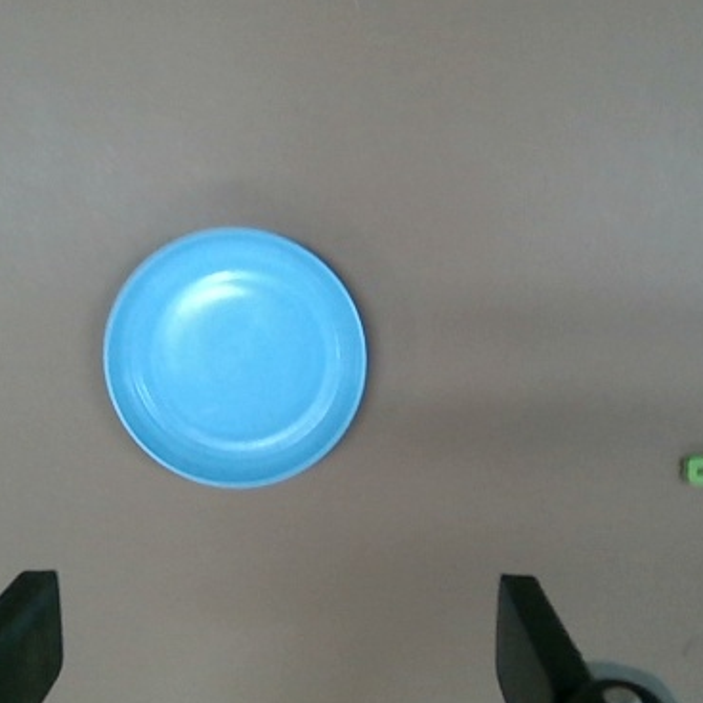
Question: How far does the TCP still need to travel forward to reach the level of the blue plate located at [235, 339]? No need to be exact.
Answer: 42cm.

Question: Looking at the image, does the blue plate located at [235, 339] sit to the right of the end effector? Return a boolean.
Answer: False

